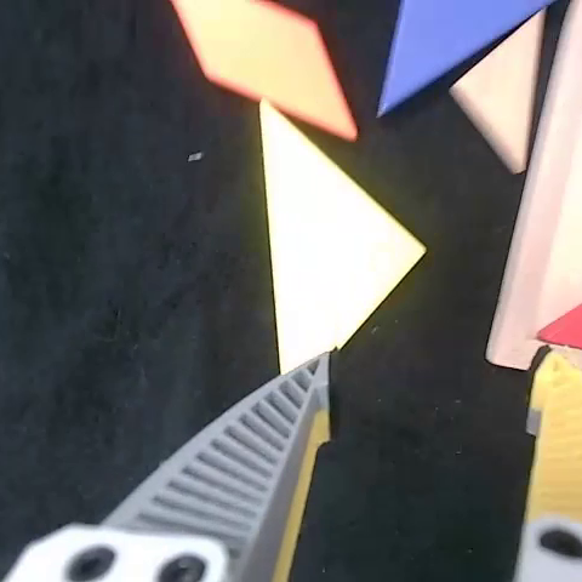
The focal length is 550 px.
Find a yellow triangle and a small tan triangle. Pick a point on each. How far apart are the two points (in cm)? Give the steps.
Yellow triangle: pixel (327, 249), depth ~ 17.8 cm
Small tan triangle: pixel (503, 97), depth ~ 17.1 cm
Gap in the image plane ~ 7.2 cm
Depth gap = 17.8 - 17.1 = 0.7 cm
Straight-line distance = sqrt(gap in the image plane**2 + depth gap**2) = sqrt(7.2**2 + 0.7**2) = 7.2 cm
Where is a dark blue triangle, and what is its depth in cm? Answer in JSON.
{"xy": [455, 43], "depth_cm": 16.6}
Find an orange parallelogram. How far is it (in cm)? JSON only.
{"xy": [261, 55], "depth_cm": 16.7}
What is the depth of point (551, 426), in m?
0.103
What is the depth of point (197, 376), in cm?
18.1
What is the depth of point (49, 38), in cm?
16.5
